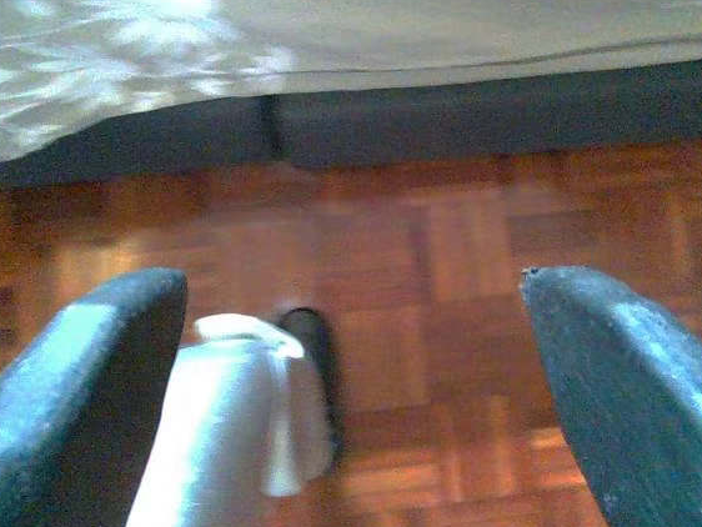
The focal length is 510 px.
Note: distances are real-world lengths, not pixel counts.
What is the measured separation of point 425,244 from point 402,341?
13.9 cm

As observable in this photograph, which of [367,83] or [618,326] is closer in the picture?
[618,326]

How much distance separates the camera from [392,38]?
0.374m

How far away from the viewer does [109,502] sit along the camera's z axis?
0.230 feet

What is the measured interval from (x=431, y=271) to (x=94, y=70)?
480 millimetres

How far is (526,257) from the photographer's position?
2.320 feet

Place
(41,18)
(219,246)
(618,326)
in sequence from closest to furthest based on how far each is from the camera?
(618,326) → (41,18) → (219,246)

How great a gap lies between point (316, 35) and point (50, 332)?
343mm

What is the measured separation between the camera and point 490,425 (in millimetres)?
686

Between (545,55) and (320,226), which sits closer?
(545,55)

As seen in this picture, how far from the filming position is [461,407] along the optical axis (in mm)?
685

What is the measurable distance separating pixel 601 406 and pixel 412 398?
2.060 ft

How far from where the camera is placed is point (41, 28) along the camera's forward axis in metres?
0.317

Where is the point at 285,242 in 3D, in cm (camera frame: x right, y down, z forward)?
(-8.9, -2.9, 67.7)

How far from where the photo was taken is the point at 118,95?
39.9 centimetres

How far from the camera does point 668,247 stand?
2.350 ft

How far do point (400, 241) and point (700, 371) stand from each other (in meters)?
0.634

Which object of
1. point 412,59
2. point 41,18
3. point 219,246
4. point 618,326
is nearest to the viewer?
point 618,326

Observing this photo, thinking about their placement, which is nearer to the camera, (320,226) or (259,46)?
(259,46)

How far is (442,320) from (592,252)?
241 millimetres

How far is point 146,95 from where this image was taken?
0.405 m

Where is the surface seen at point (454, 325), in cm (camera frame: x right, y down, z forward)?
(14.4, 8.6, 70.0)

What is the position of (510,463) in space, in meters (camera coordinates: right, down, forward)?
(0.218, 0.274, 0.685)
